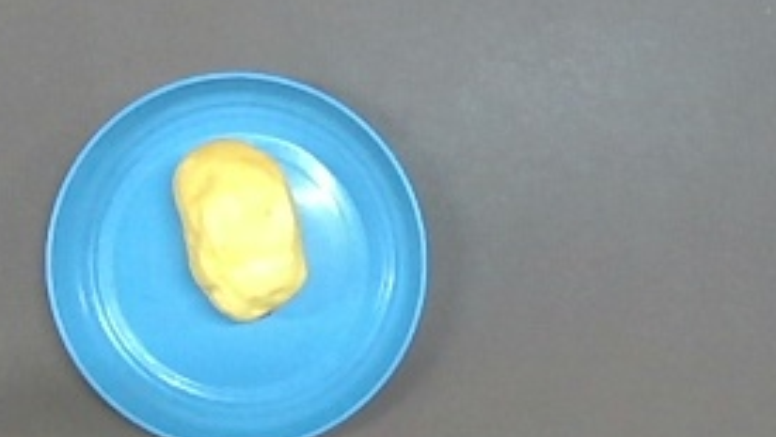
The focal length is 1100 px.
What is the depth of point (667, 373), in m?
0.597
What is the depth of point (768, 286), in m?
0.597
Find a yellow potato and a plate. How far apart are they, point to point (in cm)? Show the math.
Yellow potato: pixel (241, 226), depth ≈ 53.3 cm
Plate: pixel (221, 384), depth ≈ 58.2 cm
Gap in the image plane ≈ 8.5 cm
Depth gap = 58.2 - 53.3 = 4.9 cm
Straight-line distance = √(gap in the image plane² + depth gap²) = √(8.5² + 4.9²) = 9.8 cm
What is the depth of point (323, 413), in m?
0.575
